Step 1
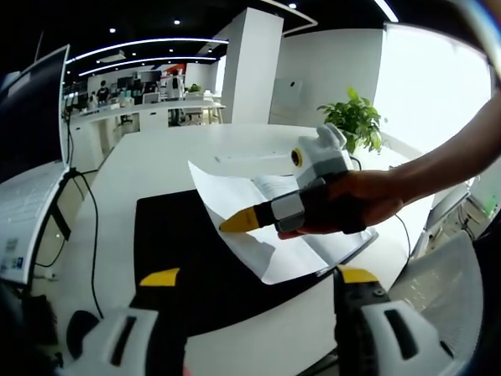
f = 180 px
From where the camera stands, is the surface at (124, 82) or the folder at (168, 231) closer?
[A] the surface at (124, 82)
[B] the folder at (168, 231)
B
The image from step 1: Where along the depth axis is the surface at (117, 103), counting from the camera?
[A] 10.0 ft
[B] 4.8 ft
A
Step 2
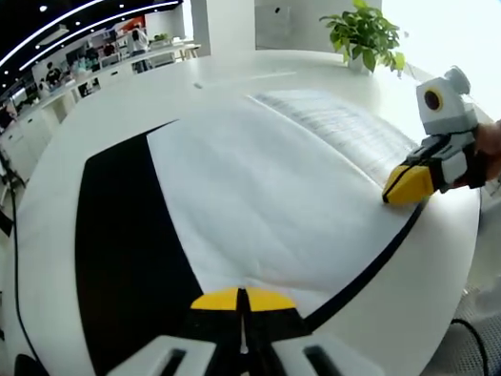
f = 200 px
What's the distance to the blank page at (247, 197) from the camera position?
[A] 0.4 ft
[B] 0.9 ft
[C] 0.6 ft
C
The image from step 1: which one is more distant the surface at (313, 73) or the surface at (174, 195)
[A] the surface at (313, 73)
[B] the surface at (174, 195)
A
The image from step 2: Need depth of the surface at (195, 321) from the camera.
0.2 ft
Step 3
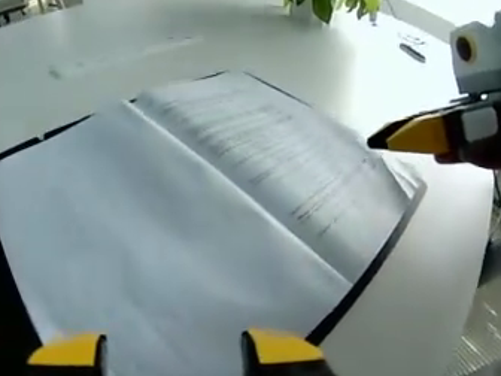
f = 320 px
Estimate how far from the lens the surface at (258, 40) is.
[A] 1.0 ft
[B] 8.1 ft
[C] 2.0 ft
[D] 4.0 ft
C
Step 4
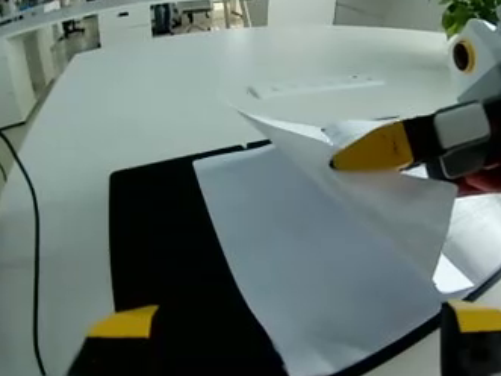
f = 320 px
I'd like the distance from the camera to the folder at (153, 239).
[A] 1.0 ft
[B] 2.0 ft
A
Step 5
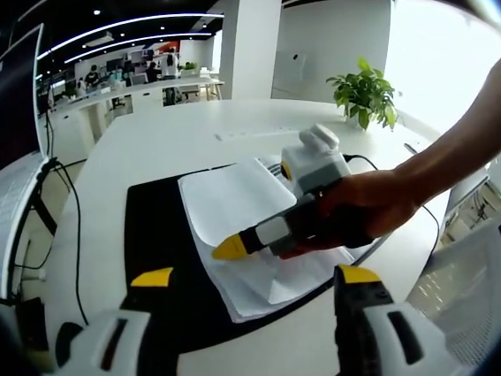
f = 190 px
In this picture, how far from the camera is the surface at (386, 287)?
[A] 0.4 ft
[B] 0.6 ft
B
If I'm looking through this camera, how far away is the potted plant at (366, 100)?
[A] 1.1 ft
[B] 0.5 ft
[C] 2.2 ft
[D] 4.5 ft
C
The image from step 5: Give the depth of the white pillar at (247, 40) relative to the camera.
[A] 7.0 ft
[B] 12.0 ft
A
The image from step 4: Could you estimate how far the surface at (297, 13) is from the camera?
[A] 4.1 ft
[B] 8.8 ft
B
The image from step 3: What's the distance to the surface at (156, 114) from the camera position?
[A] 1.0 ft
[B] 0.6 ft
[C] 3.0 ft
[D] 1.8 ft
A
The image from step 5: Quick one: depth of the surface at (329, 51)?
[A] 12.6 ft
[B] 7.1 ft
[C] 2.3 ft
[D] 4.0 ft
B
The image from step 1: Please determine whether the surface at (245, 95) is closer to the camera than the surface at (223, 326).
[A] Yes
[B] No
B
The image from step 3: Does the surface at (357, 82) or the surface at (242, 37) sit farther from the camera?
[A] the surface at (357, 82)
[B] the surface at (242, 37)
B
